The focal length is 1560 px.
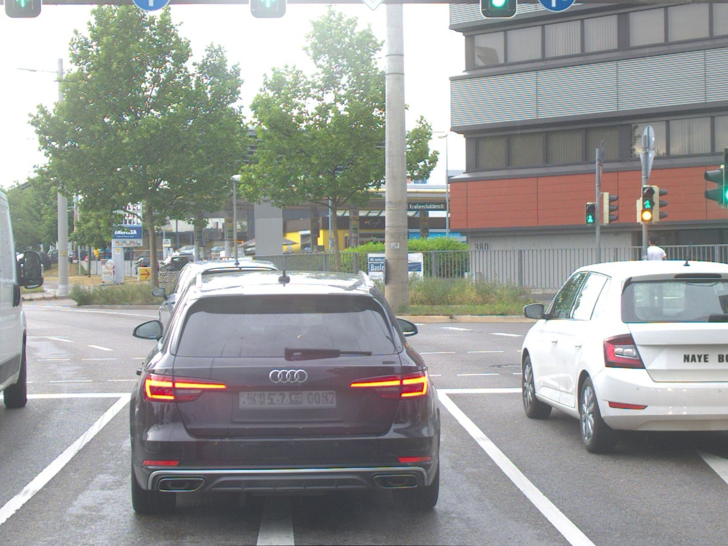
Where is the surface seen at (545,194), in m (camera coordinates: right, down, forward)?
(6.78, -2.91, 58.49)

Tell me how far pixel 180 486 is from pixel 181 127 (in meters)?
43.9

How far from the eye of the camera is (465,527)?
8.33 m

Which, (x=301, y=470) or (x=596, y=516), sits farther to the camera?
(x=596, y=516)

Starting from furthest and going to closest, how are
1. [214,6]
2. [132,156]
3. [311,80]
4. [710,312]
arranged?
[132,156]
[311,80]
[214,6]
[710,312]

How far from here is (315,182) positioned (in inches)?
1854

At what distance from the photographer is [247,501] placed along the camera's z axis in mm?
8055

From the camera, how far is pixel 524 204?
59.3m

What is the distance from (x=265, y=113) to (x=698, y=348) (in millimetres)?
36801

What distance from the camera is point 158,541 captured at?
8.00 m

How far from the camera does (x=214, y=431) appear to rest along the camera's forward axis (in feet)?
26.5

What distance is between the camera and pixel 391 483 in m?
8.09

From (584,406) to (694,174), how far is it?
4282 cm

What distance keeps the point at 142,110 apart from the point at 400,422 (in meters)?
49.0

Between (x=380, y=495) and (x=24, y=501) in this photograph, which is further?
(x=24, y=501)

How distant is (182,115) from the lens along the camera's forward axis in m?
51.8

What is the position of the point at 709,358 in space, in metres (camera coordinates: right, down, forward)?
(2.45, 0.60, 11.10)

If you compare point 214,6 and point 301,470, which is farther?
point 214,6

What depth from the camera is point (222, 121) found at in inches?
2106

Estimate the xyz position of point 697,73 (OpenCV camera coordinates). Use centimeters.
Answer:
(1150, -685, 5392)

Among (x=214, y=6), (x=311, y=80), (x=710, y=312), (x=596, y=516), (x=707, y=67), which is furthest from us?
(x=707, y=67)

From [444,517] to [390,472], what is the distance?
0.36 meters

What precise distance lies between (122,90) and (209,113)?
10.0ft
